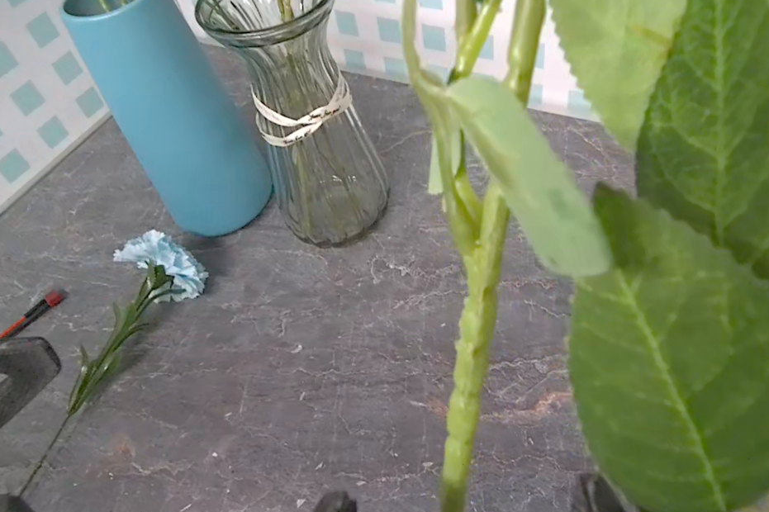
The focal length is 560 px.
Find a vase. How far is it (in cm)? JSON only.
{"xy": [180, 118], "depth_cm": 45.4}
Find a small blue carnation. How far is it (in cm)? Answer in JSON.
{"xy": [152, 248], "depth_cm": 46.6}
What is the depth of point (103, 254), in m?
0.54
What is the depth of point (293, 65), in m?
0.40
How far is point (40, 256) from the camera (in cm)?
54.6
